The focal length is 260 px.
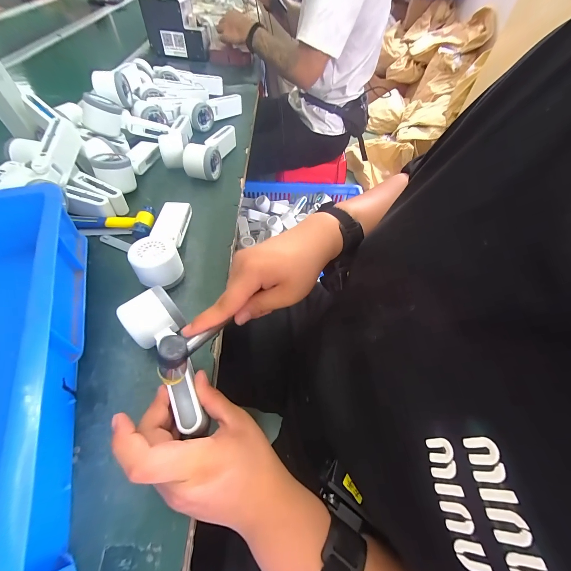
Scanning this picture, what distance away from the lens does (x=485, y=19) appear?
1.776 meters

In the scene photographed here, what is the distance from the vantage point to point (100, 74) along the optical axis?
0.496m

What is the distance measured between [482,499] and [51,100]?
2.386 metres

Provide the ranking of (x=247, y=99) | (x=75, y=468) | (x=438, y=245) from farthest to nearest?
(x=247, y=99) > (x=75, y=468) > (x=438, y=245)

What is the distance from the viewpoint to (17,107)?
0.460 metres

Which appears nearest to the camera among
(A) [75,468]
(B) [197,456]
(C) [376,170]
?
(B) [197,456]

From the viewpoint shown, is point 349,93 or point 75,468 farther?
point 349,93

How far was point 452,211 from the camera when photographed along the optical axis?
8.31 inches

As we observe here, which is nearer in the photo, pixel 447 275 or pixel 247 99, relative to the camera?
pixel 447 275

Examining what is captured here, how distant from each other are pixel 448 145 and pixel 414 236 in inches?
3.97

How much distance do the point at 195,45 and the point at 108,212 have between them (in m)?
0.823

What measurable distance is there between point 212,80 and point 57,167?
0.529m

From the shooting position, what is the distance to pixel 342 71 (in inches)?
33.18

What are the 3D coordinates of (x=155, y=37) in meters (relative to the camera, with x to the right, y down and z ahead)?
(-0.421, -0.801, 0.838)

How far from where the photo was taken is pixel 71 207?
0.404 meters

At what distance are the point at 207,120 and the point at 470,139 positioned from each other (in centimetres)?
57.8

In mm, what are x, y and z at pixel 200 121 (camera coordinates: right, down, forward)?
(-196, -379, 598)

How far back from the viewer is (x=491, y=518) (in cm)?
14.0

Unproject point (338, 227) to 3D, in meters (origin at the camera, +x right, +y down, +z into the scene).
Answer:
(0.061, -0.067, 0.300)

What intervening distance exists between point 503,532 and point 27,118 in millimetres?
796

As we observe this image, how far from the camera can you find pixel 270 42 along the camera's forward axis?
761 mm

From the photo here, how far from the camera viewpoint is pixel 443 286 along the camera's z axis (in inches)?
8.12

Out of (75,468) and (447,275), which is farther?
(75,468)
